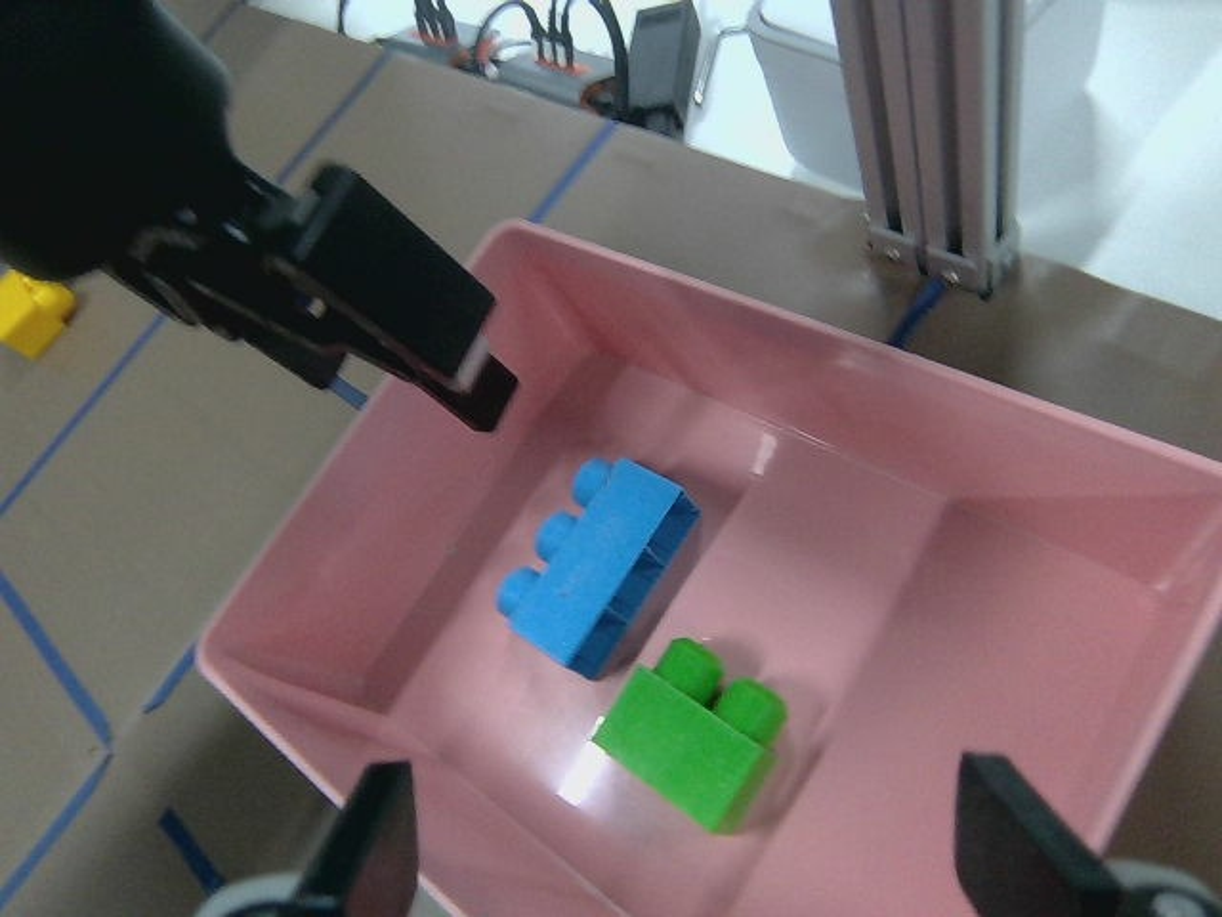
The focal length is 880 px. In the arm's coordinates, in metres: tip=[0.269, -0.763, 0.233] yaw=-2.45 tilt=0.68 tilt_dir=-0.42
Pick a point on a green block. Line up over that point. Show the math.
Green block: at (707, 755)
Where the gripper would land: (848, 868)
Offset right in the picture ≈ -0.046 m
Offset up in the picture ≈ 0.041 m
Picture right, in the arm's axes = (cos(yaw), sin(yaw)) = (cos(-2.45), sin(-2.45)) = (-0.770, -0.638)
Picture up, in the arm's axes = (-sin(yaw), cos(yaw)) = (0.638, -0.770)
Move = offset right × picture right + offset up × picture up = -0.046 × (-0.770, -0.638) + 0.041 × (0.638, -0.770) = (0.062, -0.002) m
Target = tip + move = (0.269, -0.763) + (0.062, -0.002) = (0.331, -0.765) m
Distance to move = √(0.062² + (-0.002)²) = 0.062 m
Lined up before the move (within 0.02 m)? 0.062 ≥ 0.02, so no
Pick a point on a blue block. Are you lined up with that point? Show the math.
Blue block: at (575, 610)
Where the gripper would land: (848, 868)
Offset right in the picture ≈ -0.101 m
Offset up in the picture ≈ 0.107 m
Picture right, in the arm's axes = (cos(yaw), sin(yaw)) = (cos(-2.45), sin(-2.45)) = (-0.770, -0.638)
Picture up, in the arm's axes = (-sin(yaw), cos(yaw)) = (0.638, -0.770)
Move = offset right × picture right + offset up × picture up = -0.101 × (-0.770, -0.638) + 0.107 × (0.638, -0.770) = (0.146, -0.018) m
Target = tip + move = (0.269, -0.763) + (0.146, -0.018) = (0.415, -0.781) m
Distance to move = √(0.146² + (-0.018)²) = 0.147 m
Lined up (within 0.02 m)? 0.147 ≥ 0.02, so no
